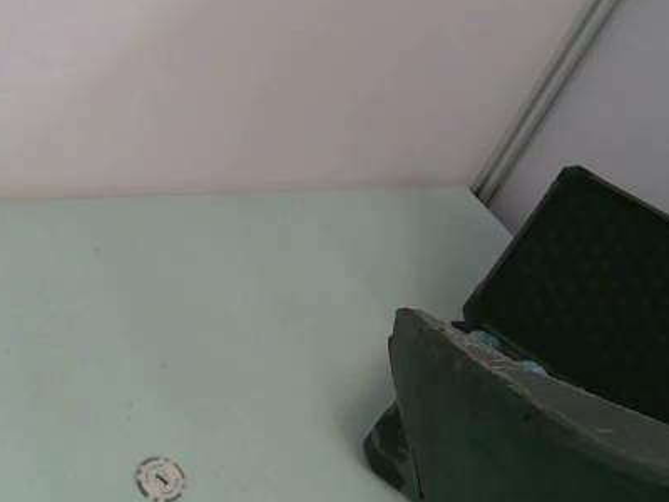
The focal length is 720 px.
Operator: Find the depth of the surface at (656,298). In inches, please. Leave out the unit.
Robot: 31.5
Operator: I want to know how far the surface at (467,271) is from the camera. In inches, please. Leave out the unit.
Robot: 37.7
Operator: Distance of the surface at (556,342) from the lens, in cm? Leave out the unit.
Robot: 80.0
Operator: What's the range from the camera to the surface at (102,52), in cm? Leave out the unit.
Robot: 67.6
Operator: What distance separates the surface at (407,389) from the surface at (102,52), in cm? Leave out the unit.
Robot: 62.6
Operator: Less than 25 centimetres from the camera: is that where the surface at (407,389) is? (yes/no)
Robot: Yes.
